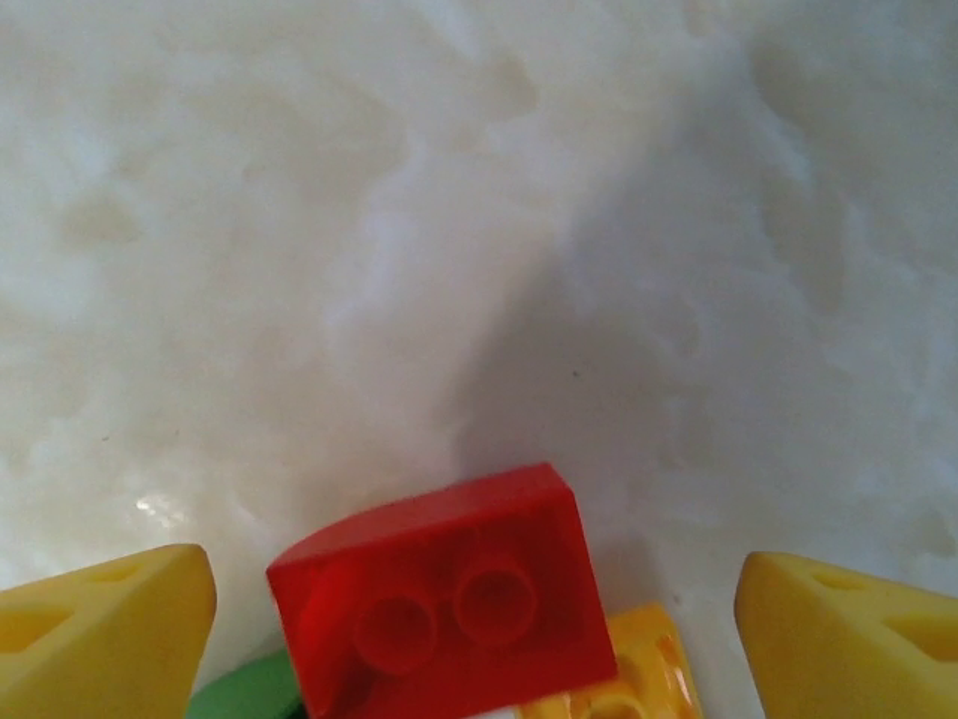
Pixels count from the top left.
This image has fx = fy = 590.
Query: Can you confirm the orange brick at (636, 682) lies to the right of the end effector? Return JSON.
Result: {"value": true}
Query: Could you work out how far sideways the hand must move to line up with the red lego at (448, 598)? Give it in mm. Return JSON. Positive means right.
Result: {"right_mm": -4}
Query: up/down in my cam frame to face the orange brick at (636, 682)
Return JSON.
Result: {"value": "down"}
